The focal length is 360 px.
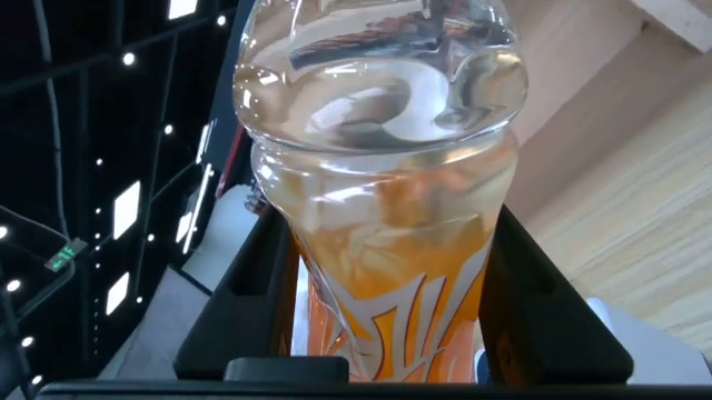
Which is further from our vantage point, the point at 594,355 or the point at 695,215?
the point at 695,215

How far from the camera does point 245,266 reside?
3.48 inches

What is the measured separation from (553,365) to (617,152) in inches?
12.56

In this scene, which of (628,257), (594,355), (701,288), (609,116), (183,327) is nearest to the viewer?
(594,355)

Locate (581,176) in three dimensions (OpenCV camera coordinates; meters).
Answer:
(0.216, -0.022, 0.340)

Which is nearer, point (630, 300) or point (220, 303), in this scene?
point (220, 303)

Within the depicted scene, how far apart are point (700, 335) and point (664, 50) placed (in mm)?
258

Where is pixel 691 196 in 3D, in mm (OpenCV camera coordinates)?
(221, -2, 235)

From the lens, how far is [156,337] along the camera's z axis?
2.516ft

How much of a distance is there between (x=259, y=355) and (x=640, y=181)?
1.048 ft

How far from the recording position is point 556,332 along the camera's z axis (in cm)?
7.1

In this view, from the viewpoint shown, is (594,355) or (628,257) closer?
(594,355)

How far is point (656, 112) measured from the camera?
29.4 centimetres

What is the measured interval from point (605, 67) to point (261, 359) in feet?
1.52

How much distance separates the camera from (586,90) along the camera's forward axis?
1.298 ft

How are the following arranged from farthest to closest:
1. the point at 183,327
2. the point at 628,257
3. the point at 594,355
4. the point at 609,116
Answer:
1. the point at 183,327
2. the point at 609,116
3. the point at 628,257
4. the point at 594,355

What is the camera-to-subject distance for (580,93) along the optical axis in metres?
0.40

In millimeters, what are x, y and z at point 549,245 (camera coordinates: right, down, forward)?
(182, 42, 335)

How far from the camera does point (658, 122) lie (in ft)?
0.94

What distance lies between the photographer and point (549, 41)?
15.21 inches

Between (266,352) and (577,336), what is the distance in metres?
0.06

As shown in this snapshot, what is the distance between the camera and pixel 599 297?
260mm
